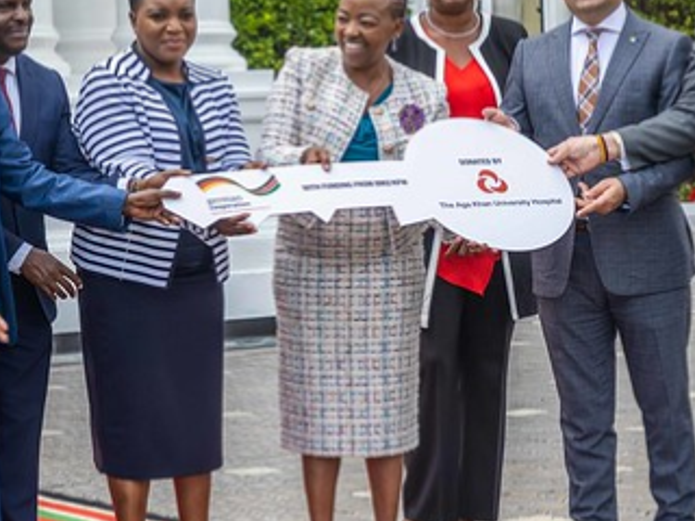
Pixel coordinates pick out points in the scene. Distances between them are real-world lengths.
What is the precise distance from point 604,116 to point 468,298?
0.87 m

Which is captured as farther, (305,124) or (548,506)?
(548,506)

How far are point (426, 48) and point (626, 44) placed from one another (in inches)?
28.7

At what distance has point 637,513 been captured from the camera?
831 cm

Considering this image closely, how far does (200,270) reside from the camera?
22.0 feet

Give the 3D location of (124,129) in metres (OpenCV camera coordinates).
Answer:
(-0.63, -0.37, 6.61)

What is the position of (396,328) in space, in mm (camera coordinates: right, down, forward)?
(141, 198, 6813)

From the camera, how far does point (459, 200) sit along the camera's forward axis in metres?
6.68

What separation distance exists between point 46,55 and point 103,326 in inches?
363

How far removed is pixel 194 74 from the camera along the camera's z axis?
677 centimetres

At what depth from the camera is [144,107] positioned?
6.62 meters

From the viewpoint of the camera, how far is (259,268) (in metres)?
15.3

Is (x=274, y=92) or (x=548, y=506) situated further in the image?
(x=548, y=506)

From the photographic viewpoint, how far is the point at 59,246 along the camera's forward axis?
14715 millimetres

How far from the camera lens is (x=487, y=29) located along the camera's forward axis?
7.61m

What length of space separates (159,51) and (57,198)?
527 millimetres

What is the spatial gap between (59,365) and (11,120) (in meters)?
7.31

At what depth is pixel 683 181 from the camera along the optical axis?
22.8 ft

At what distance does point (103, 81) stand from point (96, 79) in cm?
4

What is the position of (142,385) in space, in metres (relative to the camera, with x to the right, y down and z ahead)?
(-0.58, 0.35, 6.63)

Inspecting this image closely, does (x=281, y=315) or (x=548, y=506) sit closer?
(x=281, y=315)
